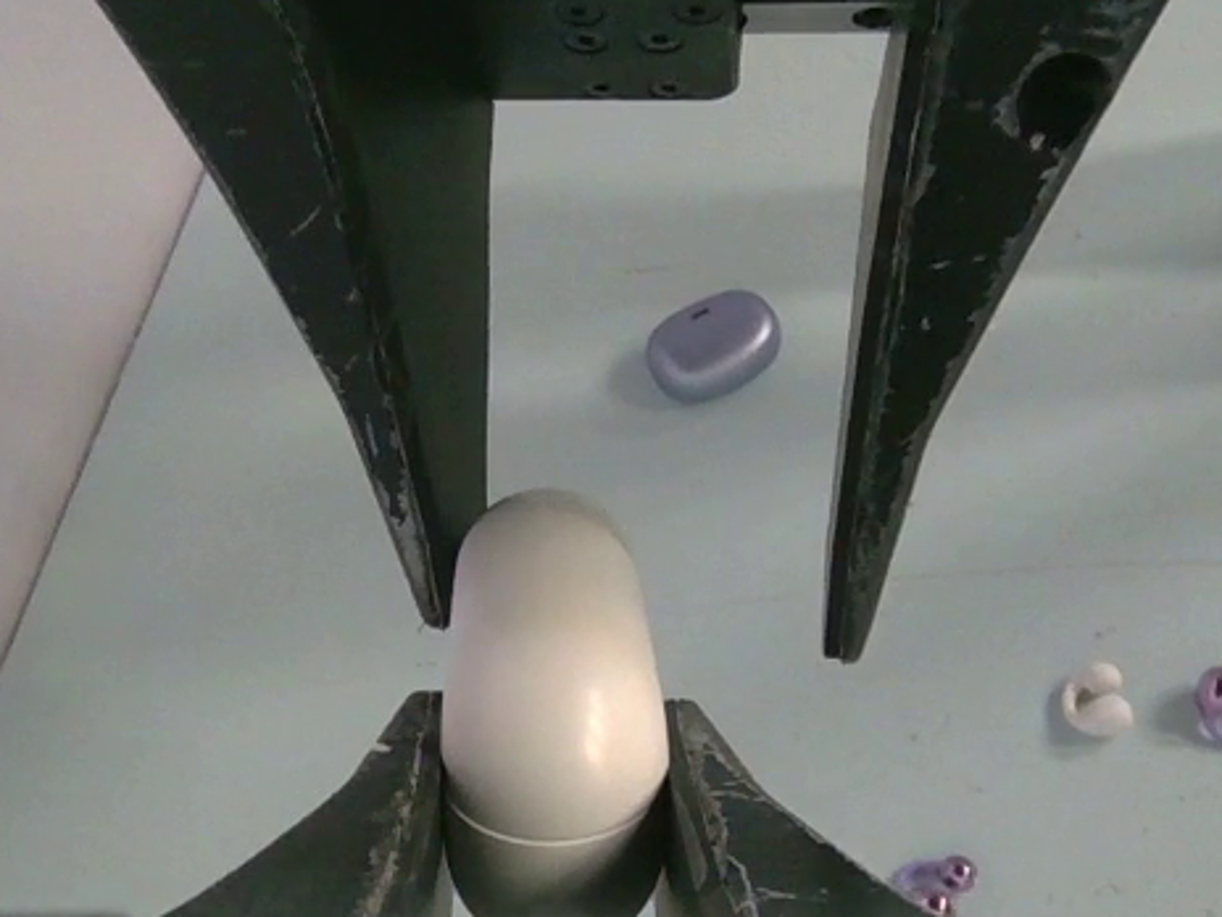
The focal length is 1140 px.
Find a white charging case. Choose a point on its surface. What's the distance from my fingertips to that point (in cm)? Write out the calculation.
Where the fingertips would meet: pixel (569, 729), depth ≈ 14.9 cm
White charging case: pixel (557, 715), depth ≈ 11.3 cm
Forward = object depth - fingertip depth = 11.3 - 14.9 = -3.6 cm
Right of the fingertips ≈ -0.1 cm
Down from the fingertips ≈ -0.6 cm
Straight-line distance = √(forward² + right² + down²) = √((-3.6)² + (-0.1)² + (-0.6)²) = 3.7 cm
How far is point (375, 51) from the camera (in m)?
0.122
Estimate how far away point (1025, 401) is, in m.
0.494
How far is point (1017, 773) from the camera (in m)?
0.417
